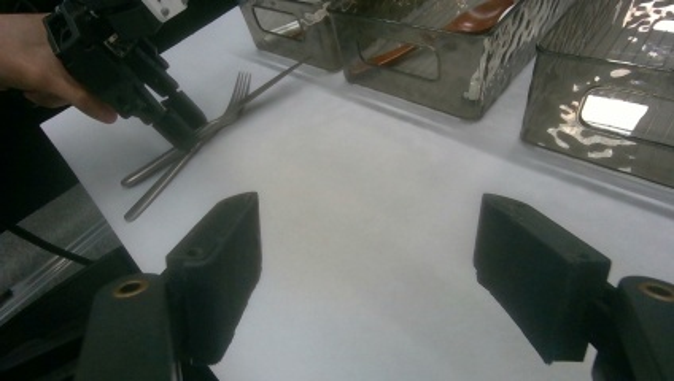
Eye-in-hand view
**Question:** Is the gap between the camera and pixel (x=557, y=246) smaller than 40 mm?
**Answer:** no

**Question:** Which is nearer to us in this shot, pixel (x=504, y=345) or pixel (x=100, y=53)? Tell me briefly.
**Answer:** Pixel (x=504, y=345) is closer to the camera.

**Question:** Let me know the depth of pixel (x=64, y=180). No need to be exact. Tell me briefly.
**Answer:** About 1208 mm.

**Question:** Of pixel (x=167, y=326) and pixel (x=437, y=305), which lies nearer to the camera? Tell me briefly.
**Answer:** pixel (x=167, y=326)

